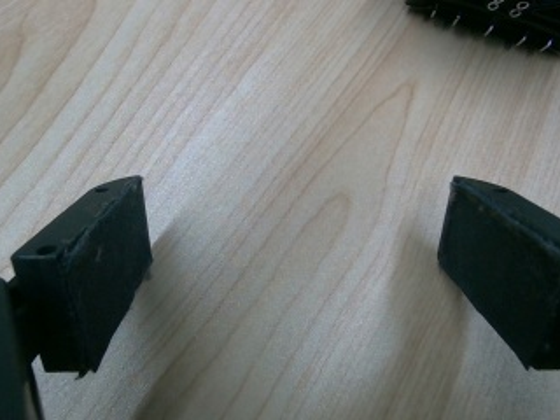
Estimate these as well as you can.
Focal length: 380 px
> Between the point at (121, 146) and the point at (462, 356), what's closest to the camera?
the point at (462, 356)
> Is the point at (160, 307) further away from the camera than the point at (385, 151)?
no
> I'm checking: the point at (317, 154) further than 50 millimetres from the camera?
yes
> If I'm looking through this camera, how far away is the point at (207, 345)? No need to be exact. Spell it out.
ninety-four millimetres
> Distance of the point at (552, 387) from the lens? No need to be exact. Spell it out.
ninety-two millimetres
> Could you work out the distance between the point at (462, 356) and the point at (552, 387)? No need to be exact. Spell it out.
twenty-one millimetres
